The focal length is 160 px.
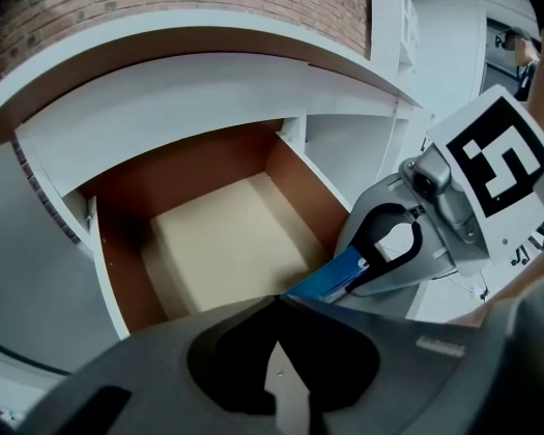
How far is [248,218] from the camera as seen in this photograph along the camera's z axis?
0.905 ft

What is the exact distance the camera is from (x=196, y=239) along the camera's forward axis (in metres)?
0.237

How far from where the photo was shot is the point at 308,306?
8.6 centimetres

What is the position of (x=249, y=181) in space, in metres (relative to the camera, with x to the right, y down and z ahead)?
(-0.046, -0.073, 0.313)

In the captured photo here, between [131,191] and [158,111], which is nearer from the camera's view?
[158,111]

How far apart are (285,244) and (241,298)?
0.375 ft

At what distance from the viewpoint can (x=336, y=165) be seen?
0.750 meters

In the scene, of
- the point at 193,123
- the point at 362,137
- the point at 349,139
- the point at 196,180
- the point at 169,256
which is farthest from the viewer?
the point at 349,139

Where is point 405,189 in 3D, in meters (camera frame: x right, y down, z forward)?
(0.117, -0.026, 0.112)

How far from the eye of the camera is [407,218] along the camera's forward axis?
117 millimetres

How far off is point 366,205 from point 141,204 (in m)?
0.295

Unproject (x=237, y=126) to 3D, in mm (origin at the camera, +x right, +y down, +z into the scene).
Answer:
(-49, -131, 205)

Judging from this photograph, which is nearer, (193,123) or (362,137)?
(193,123)

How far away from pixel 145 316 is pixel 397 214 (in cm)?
29.1

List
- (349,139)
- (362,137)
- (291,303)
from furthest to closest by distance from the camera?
(349,139), (362,137), (291,303)

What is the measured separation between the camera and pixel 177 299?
7.45 inches

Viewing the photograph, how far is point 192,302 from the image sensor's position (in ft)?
0.633

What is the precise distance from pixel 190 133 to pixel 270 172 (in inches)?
7.77

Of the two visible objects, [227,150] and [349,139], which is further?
[349,139]

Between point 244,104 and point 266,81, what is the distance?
0.133ft

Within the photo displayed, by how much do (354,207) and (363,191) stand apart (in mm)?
650

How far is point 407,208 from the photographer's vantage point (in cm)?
10.9

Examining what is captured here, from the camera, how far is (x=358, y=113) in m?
0.309
